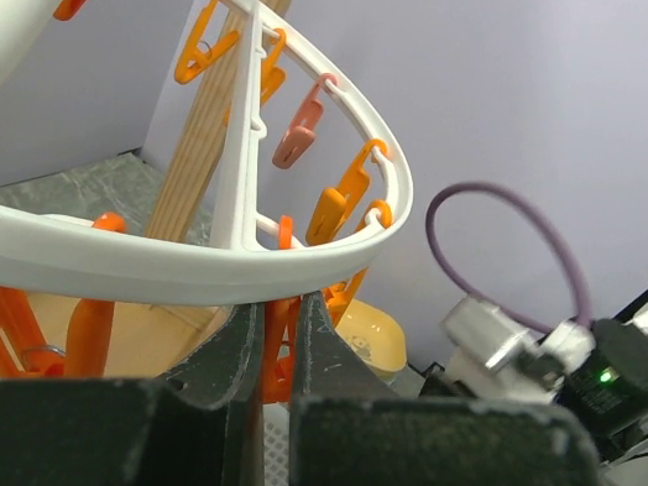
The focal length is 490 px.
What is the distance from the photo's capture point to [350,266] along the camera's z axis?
155mm

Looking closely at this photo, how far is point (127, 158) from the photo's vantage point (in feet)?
2.966

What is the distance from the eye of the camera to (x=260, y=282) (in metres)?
0.126

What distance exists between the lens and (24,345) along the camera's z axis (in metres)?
0.130

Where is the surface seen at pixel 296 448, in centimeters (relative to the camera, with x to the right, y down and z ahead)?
(-0.2, 1.4, 3.2)

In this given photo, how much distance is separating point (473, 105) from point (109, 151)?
2.089ft

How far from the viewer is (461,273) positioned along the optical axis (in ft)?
2.669

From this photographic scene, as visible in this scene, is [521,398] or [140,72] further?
[140,72]

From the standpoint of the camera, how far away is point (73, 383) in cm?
3.4

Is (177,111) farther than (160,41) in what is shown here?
Yes

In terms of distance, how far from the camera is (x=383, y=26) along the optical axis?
714 mm

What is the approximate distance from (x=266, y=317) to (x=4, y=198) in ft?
2.408

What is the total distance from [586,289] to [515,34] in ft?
1.284

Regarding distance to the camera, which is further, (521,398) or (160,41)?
(160,41)

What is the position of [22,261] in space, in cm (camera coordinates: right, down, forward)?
(-5.7, 0.4, 9.0)

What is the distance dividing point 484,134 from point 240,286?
67.2 cm

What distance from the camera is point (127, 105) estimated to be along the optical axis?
842 mm
